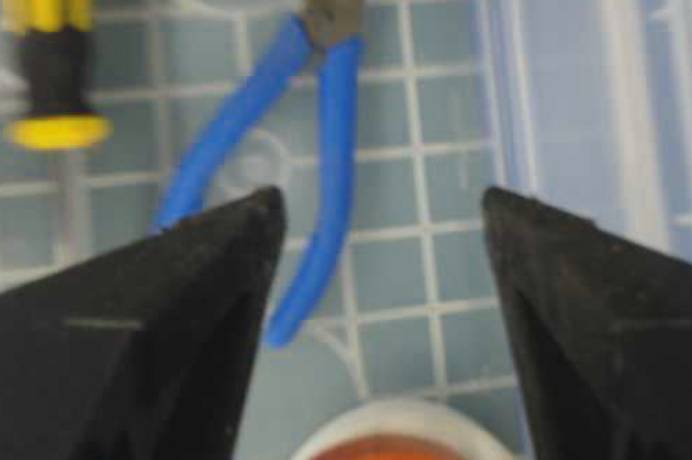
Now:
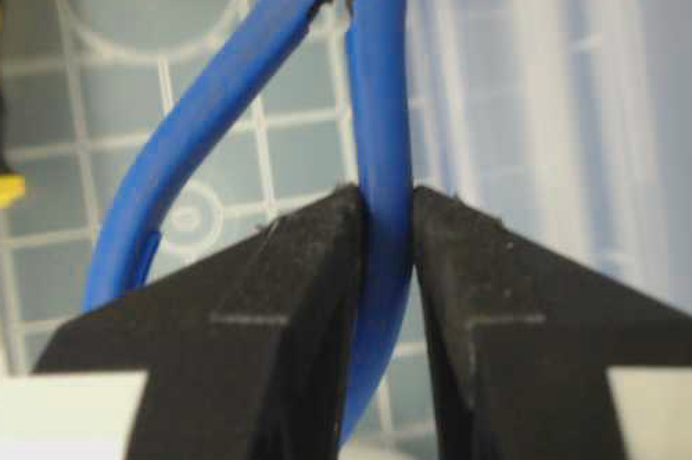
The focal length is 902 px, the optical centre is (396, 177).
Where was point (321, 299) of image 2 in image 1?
on the gripper
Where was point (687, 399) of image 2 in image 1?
moved
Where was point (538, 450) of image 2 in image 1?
on the gripper
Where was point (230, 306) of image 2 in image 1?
on the gripper
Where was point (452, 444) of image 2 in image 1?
on the gripper
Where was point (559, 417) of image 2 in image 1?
on the gripper
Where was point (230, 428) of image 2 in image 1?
on the gripper
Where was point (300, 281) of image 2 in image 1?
on the gripper
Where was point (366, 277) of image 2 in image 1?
moved
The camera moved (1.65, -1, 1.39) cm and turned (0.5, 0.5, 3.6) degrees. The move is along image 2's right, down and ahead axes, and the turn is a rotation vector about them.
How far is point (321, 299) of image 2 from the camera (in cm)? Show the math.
In image 1: it moves with the camera, so can't triangulate
Estimated depth ≈ 11.3 cm
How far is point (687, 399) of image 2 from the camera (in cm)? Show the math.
In image 1: it moved, so can't triangulate
Estimated depth ≈ 7.8 cm
